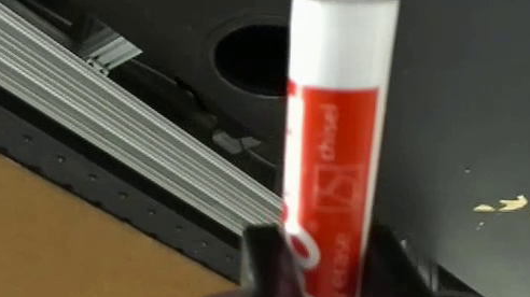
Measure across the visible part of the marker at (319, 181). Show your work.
Real span: about 1.7 cm
Edge pixels: (282, 177), (375, 188)
Span in pixels = sqrt((375 - 282)^2 + (188 - 177)^2) = 94 px
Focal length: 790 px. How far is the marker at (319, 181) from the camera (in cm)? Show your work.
Distance from the camera = focal length * real span / span in pixels = 790 * 1.7 / 94 = 14.3 cm
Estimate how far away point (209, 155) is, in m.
0.57
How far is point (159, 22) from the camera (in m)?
0.50
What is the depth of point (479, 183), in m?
0.61
